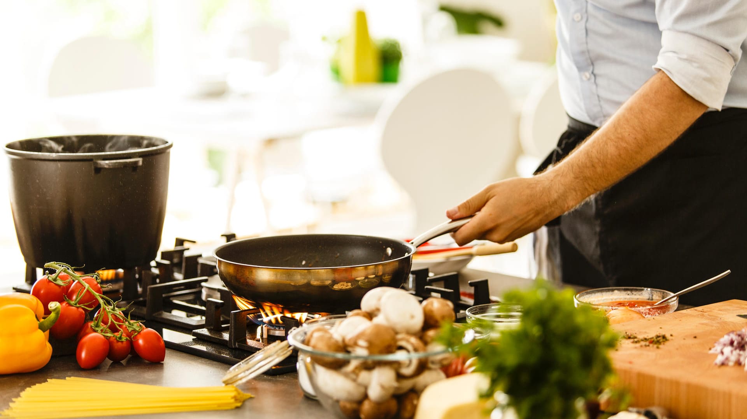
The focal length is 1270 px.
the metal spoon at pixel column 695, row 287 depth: 1.74 meters
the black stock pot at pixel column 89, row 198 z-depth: 1.85 meters
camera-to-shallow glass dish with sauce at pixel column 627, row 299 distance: 1.80 meters
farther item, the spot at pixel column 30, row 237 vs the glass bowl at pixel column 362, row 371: the spot at pixel column 30, row 237
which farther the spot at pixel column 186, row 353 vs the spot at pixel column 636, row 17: the spot at pixel column 636, row 17
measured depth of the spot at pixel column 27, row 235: 1.88 meters
